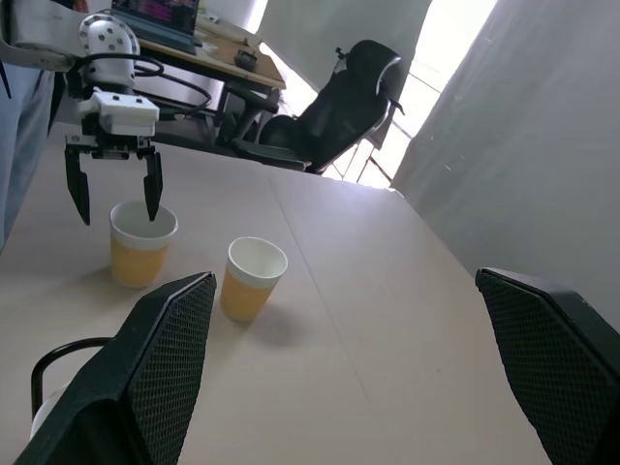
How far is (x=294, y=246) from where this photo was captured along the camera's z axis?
0.630 metres

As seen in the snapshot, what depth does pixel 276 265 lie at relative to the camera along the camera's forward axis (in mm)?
470

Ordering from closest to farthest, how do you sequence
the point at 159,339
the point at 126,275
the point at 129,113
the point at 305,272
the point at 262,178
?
the point at 159,339
the point at 129,113
the point at 126,275
the point at 305,272
the point at 262,178

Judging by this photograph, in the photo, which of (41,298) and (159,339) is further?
(41,298)

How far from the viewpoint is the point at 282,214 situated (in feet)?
2.282

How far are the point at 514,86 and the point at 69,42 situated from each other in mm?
908

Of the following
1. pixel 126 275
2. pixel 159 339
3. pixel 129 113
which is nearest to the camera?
pixel 159 339

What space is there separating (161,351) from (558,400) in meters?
0.075

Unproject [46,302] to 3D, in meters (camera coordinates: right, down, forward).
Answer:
(-0.263, 0.070, 0.378)

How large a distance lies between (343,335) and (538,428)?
0.441 metres

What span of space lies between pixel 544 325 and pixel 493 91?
1012 mm

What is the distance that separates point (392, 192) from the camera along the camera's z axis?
99.7 centimetres

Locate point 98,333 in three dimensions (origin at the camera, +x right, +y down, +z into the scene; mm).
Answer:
(-206, 100, 373)

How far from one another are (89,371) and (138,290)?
0.403 m

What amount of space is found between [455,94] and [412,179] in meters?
0.259

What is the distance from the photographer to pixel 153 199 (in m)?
0.410

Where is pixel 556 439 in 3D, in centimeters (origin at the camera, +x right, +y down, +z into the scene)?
(4.8, 3.9, 7.2)

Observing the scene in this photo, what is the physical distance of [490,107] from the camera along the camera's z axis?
0.926m

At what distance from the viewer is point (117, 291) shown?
419 millimetres

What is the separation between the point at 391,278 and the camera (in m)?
0.667

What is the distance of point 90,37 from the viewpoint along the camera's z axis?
35.3cm

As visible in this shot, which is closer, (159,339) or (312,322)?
(159,339)
